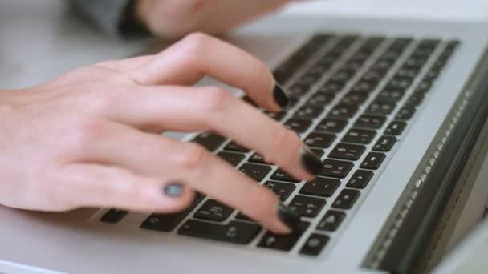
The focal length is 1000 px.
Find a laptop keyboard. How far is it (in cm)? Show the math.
Pixel: (336, 130)
Endpoints: (211, 239), (440, 39)
Size in pixels = √((440 - 211)² + (239 - 39)²) = 304 px
Real size ≈ 18.0 cm
Distance from the camera = focal length × real size / size in pixels = 1000 × 18.0 / 304 = 59.2 cm
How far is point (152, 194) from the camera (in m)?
0.44
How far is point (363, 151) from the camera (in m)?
0.55
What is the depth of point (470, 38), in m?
0.72
